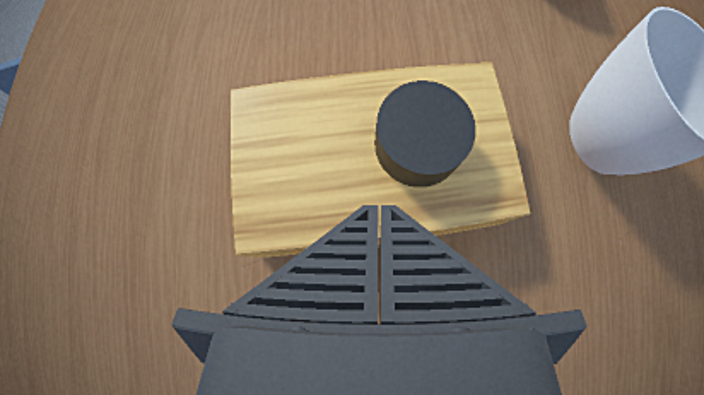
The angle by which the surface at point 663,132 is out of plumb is 1 deg.
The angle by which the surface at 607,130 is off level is 84 deg.
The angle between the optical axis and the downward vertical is 11 deg.
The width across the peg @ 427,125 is 4 cm.
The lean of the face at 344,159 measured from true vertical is 90 deg.
